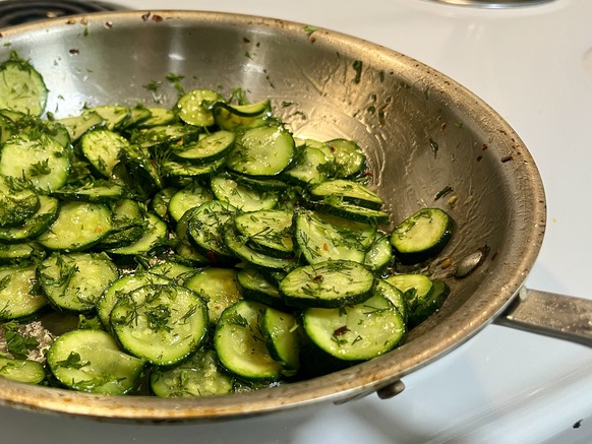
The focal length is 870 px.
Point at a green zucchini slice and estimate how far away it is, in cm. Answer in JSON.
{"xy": [94, 363], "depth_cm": 36.9}
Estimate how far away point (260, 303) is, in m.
0.39
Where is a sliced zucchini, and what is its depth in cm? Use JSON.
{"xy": [356, 328], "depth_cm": 36.3}
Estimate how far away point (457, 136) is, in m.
0.46
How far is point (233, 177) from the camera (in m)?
0.48
